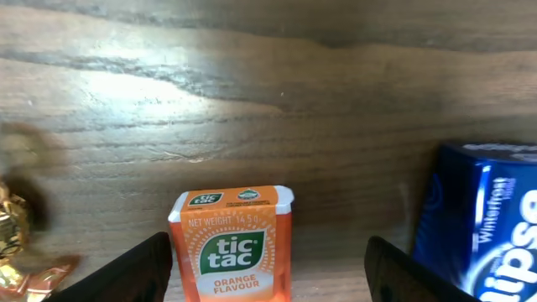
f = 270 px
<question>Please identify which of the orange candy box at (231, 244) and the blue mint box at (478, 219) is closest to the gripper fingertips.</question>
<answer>The orange candy box.</answer>
